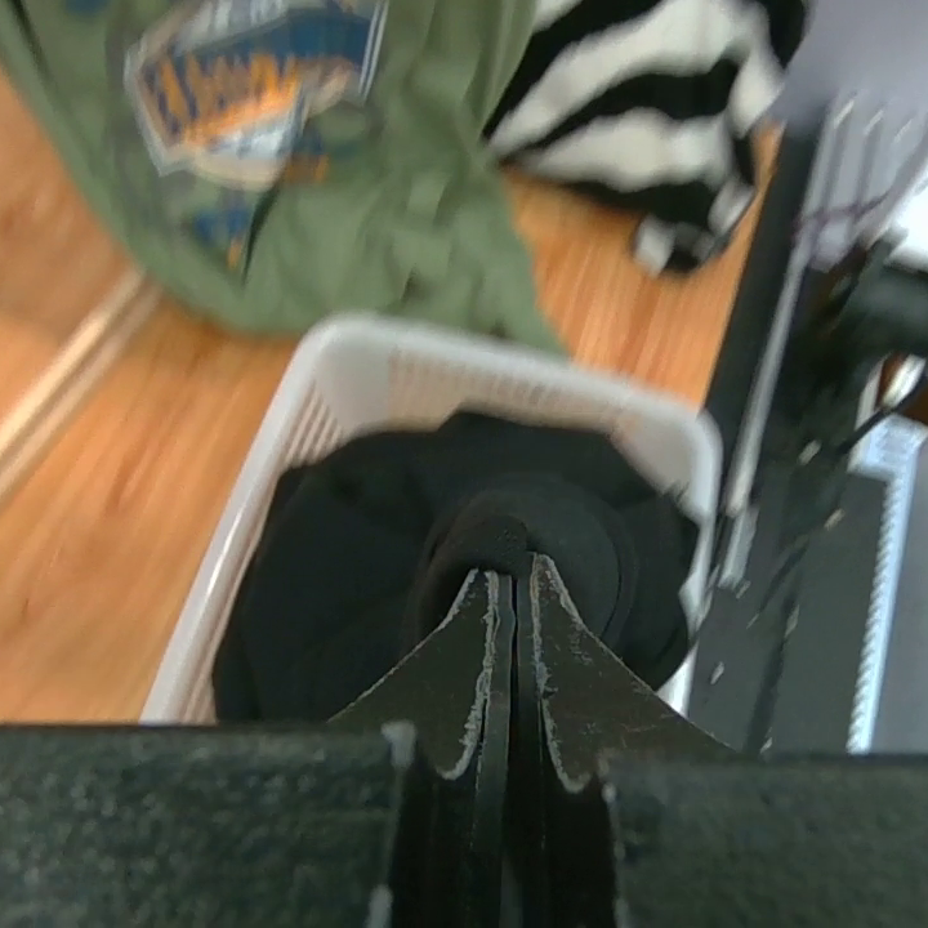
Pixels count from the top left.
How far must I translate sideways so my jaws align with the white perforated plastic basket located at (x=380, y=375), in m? 0.093 m left
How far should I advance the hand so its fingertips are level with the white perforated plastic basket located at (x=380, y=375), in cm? 31.6 cm
